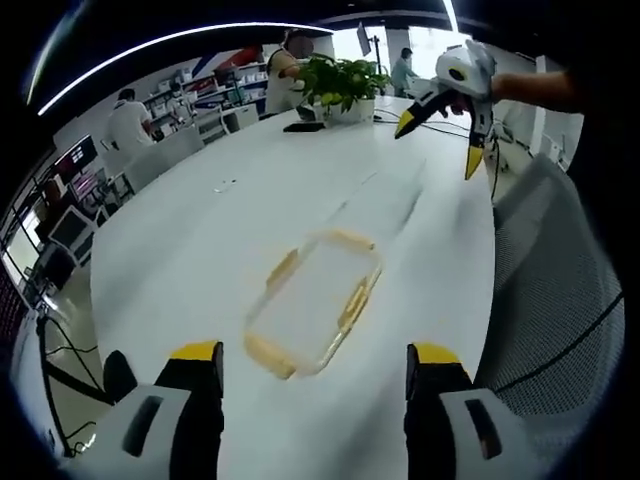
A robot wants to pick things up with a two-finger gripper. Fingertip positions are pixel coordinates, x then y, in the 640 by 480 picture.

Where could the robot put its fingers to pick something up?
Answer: [[272, 264], [300, 285]]

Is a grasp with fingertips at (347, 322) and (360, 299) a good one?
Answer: No

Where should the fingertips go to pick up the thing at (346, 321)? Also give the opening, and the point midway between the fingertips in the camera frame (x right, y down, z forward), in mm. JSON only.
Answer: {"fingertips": [[341, 304], [367, 316]], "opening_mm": 32, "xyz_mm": [40, 69, 220]}

